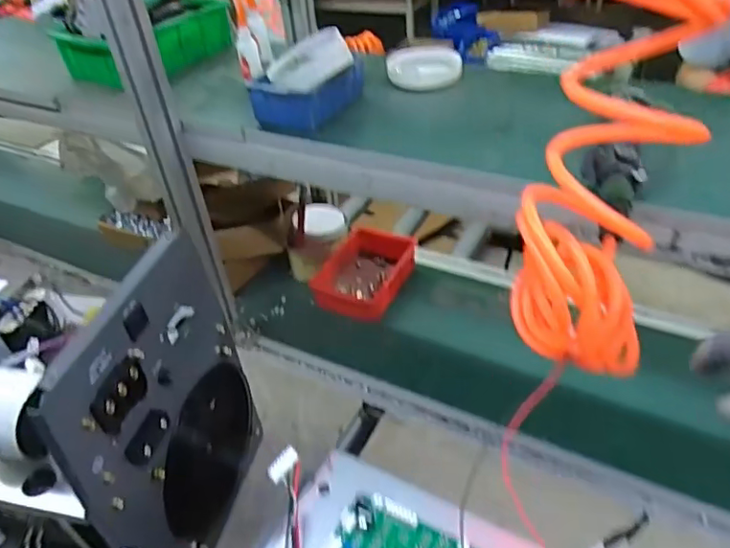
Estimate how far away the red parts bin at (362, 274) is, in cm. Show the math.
Endpoints: (392, 232), (335, 312)
Actual size ≈ 18.3 cm
Size in the image = √((392 − 335)² + (312 − 232)²) = 98 px
Focal length ≈ 570 px
Distance from the camera = focal length × actual size ÷ size in the image = 570 × 18.3 ÷ 98 = 106.4 cm
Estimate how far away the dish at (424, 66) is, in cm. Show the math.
Endpoints: (385, 68), (463, 68)
Actual size ≈ 11.0 cm
Size in the image = 463 − 385 = 78 px
Distance from the camera = focal length × actual size ÷ size in the image = 570 × 11.0 ÷ 78 = 80.4 cm
